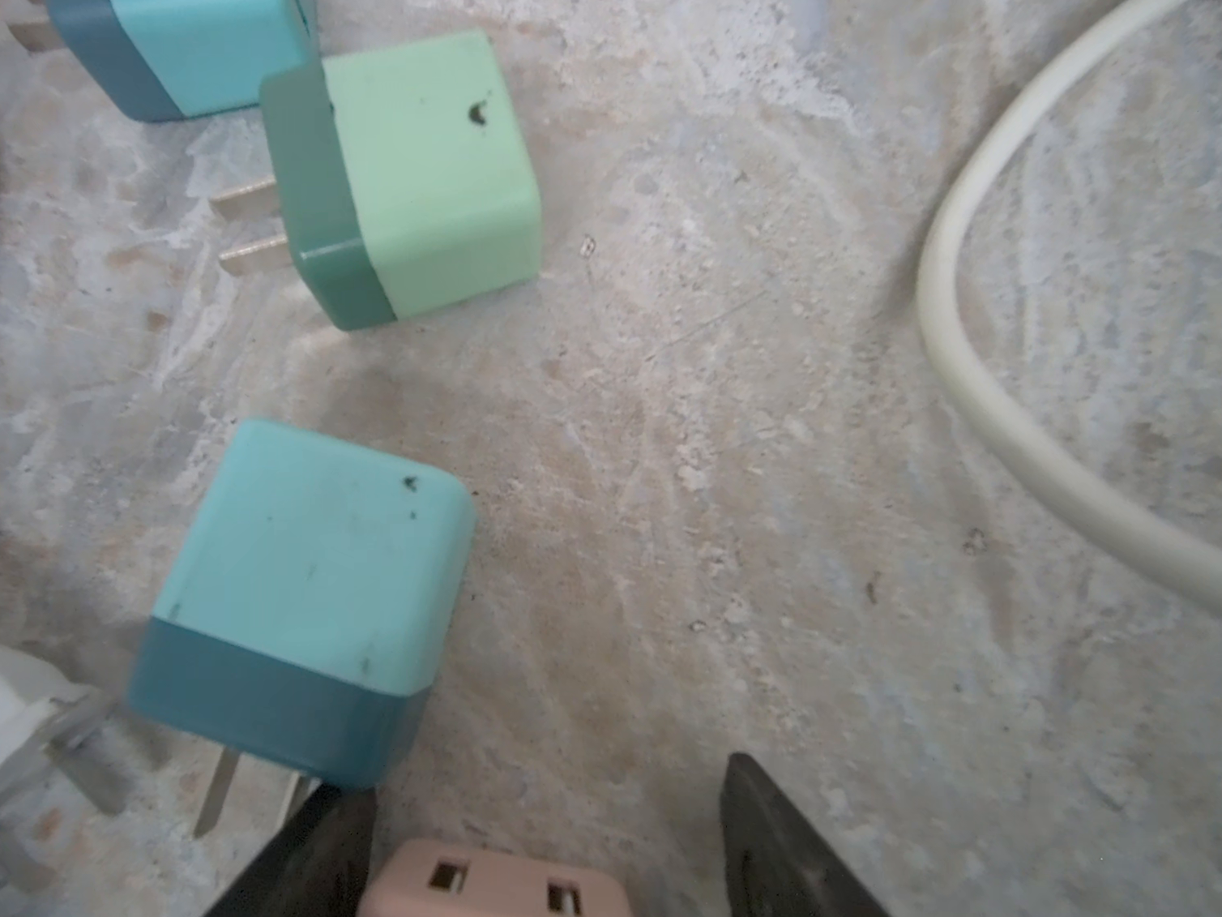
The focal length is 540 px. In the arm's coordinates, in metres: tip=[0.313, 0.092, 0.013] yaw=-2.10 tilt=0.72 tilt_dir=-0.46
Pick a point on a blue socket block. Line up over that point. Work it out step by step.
Blue socket block: pixel (180, 28)
Where the gripper would land: (528, 782)
Error right in the picture ≈ -0.068 m
Error up in the picture ≈ 0.135 m
Picture right, in the arm's axes = (cos(yaw), sin(yaw)) = (cos(-2.10), sin(-2.10)) = (-0.505, -0.863)
Picture up, in the arm's axes = (-sin(yaw), cos(yaw)) = (0.863, -0.505)
Move = error right × picture right + error up × picture up = -0.068 × (-0.505, -0.863) + 0.135 × (0.863, -0.505) = (0.151, -0.009) m
Goal = tip + move = (0.313, 0.092) + (0.151, -0.009) = (0.464, 0.083) m
Length of the move = √(0.151² + (-0.009)²) = 0.151 m
Already lined up (within 0.02 m)? 0.151 ≥ 0.02, so no
